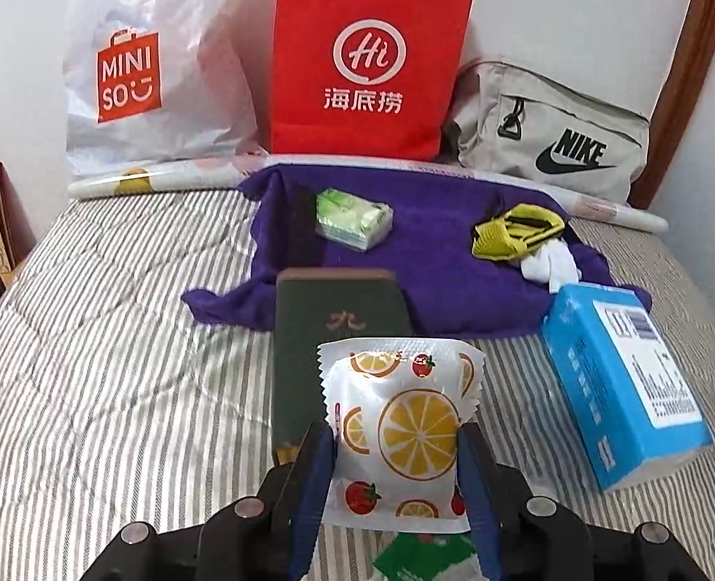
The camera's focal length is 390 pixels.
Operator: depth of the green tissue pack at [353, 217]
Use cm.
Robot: The camera is 35.0 centimeters from the green tissue pack at [353, 217].
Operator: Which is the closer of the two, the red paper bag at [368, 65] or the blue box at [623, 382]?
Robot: Pretty sure it's the blue box.
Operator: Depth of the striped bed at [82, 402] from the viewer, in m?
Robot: It's roughly 0.221 meters from the lens.
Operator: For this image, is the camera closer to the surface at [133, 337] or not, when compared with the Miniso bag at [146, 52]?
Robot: Yes.
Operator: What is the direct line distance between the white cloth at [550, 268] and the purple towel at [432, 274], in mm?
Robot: About 111 millimeters apart.
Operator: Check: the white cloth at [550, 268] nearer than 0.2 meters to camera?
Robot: No.
